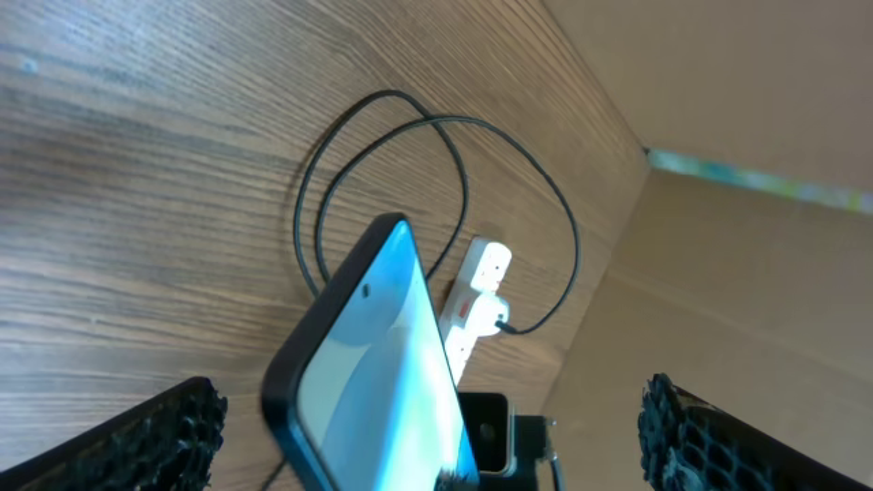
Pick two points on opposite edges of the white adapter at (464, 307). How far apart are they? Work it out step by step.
True size ≈ 6.3 cm
Edge pixels: (446, 300), (497, 321)
Size in pixels = √((497 − 446)² + (321 − 300)²) = 55 px
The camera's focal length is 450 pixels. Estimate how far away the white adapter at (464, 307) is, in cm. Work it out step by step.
Depth = focal length × true size / size in pixels = 450 × 6.3 / 55 = 51.5 cm
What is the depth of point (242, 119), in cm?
30.3
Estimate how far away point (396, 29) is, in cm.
36.1
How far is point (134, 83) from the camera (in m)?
0.256
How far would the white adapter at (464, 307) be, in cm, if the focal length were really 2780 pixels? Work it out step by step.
Depth = focal length × true size / size in pixels = 2780 × 6.3 / 55 = 318.4 cm
